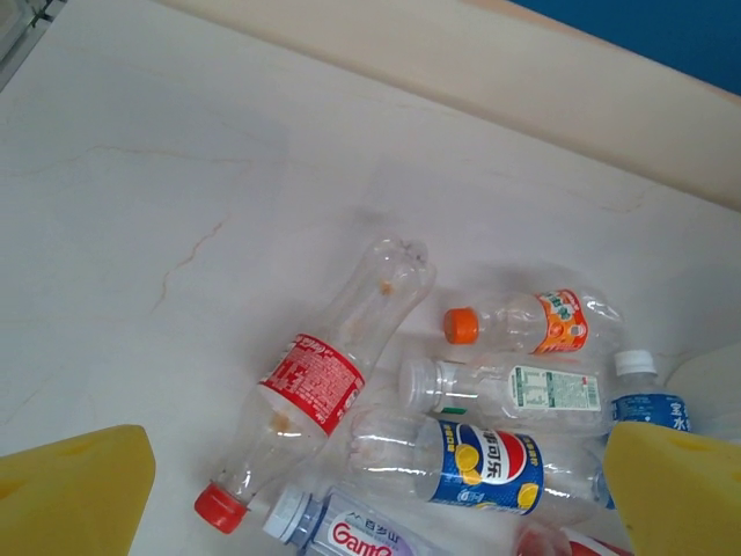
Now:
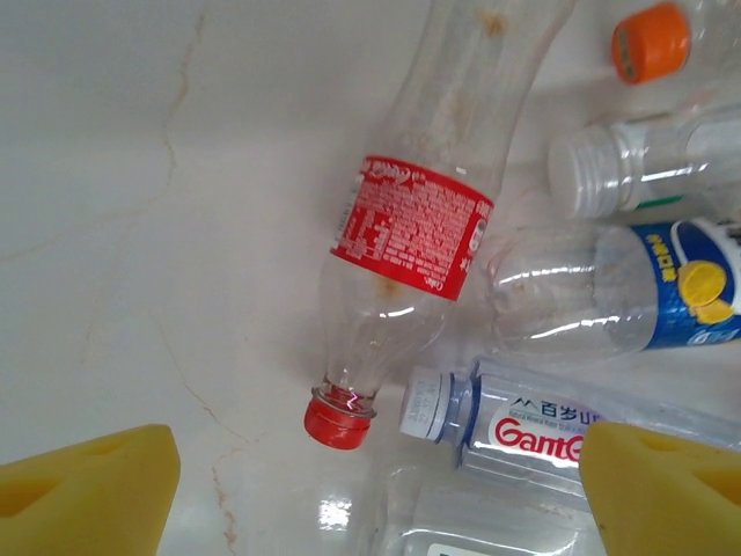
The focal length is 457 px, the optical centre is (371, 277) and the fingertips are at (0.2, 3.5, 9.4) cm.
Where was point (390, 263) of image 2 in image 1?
[299, 397]
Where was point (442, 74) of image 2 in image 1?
[353, 305]
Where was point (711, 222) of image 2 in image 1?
[478, 428]
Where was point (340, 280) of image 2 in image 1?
[261, 403]
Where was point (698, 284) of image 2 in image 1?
[465, 457]
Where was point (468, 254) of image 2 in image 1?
[343, 407]
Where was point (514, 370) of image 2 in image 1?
[353, 498]
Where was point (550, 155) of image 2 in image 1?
[402, 367]
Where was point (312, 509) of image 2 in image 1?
out of view
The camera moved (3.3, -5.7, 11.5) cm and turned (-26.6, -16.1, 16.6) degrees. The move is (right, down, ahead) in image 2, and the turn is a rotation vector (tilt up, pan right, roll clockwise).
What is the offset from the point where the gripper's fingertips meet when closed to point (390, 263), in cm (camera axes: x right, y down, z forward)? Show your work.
In image 1: (299, 397)
Lens distortion: small
With the camera's turn undone = (299, 397) rotated by (26.6, 16.1, -16.6) degrees = (435, 179)
Shift in y = 179 − 263 = -84 px
Pixels from centre = 179 − 277 = -98 px
Depth = (focal length × move down − pixels from centre × move ahead) / shift = (457 × (-5.7) − (-98) × 11.5) / (-84) = (-2604.9 − (-1127)) / (-84) = -1477.9 / (-84) = 17.6 cm
Right of the camera = (x − centre x) × depth / focal length = (390 − 371) × 17.6 / 457 = 0.7 cm
Down from the camera = (y − centre y) × depth / focal length = (263 − 277) × 17.6 / 457 = -0.5 cm
Offset = (right, down, depth) − fingertips = (0.7, -0.5, 17.6) − (0.2, 3.5, 9.4) = (0.5, -4.0, 8.2) cm
If I closed now, would that point be between the fingertips? no
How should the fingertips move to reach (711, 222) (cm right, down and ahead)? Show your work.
In image 1: (478, 428)
Lens distortion: small
With the camera's turn undone = (478, 428) rotated by (26.6, 16.1, -16.6) degrees = (634, 156)
Shift in x = 634 − 711 = -77 px
Pixels from centre = 634 − 371 = 263 px
Depth = (focal length × move right − pixels from centre × move ahead) / shift = (457 × 3.3 − 263 × 11.5) / (-77) = (1508.1 − 3024.5) / (-77) = -1516.4 / (-77) = 19.7 cm
Right of the camera ≈ 14.9 cm
Down from the camera ≈ -2.4 cm
Offset = (right, down, depth) − fingertips = (14.9, -2.4, 19.7) − (0.2, 3.5, 9.4) = (14.7, -5.9, 10.3) cm
If I closed now, would that point be between the fingertips? no
